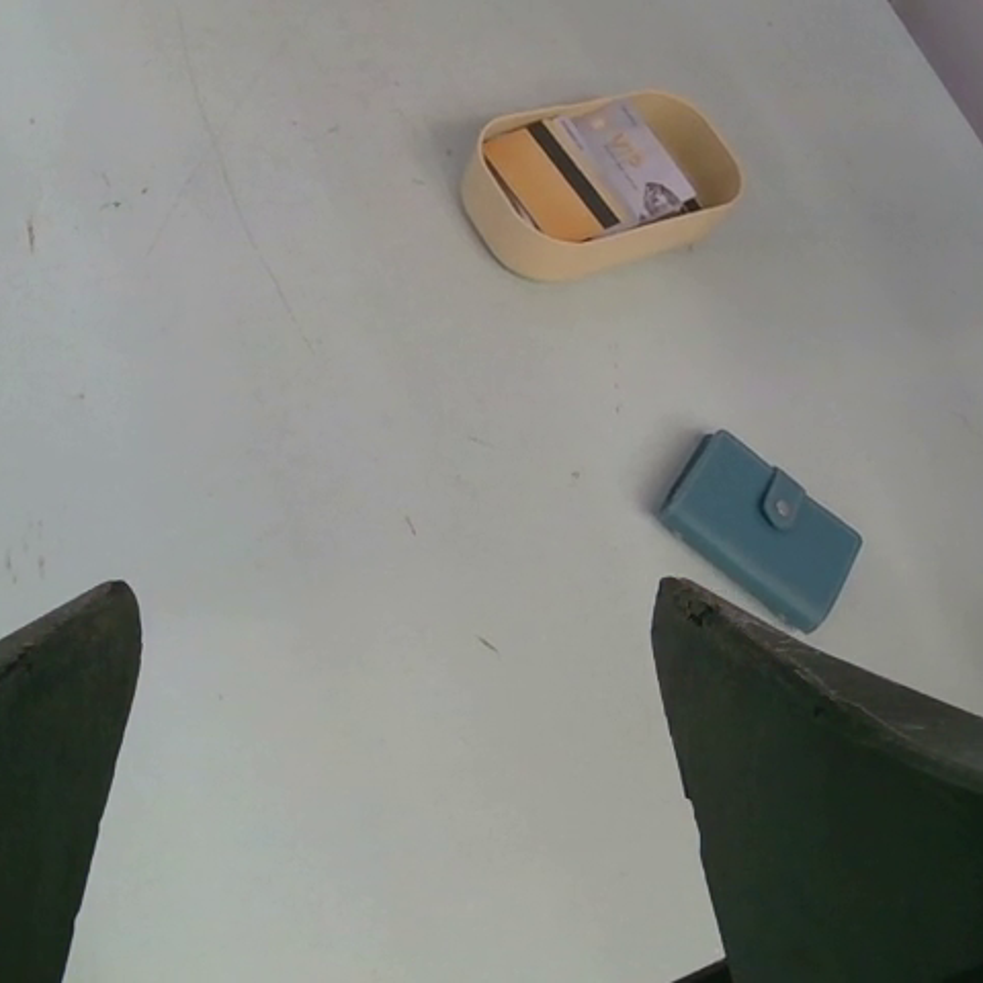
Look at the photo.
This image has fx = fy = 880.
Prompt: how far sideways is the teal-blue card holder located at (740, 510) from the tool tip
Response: Right: 0.19 meters.

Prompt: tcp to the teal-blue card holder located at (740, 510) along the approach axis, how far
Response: Approximately 0.22 meters.

